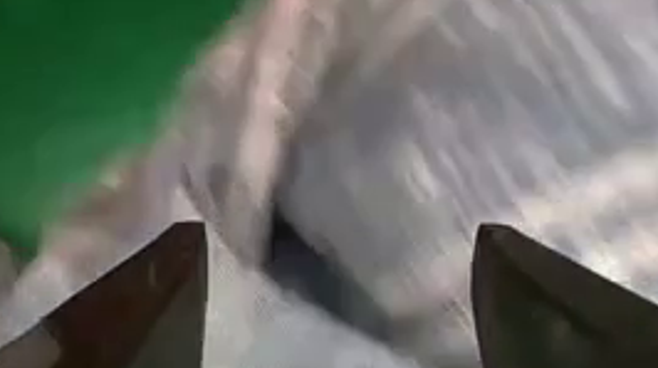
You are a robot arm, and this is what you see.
From where this photo was taken, how far away is the point at (x=45, y=104)? I need it in inches. Digits only. 10.7
I'd like the distance from the camera to the point at (x=624, y=60). I need it in inches. Digits only. 7.8
The point at (x=184, y=285) and the point at (x=58, y=203): which of them is farther from the lens? point at (x=58, y=203)
Which lies at the greater depth: the point at (x=137, y=117) or the point at (x=191, y=324)? point at (x=137, y=117)
Estimate the real-world distance between the point at (x=184, y=285) and the point at (x=191, y=324). I need it in inches. Digits only. 0.3
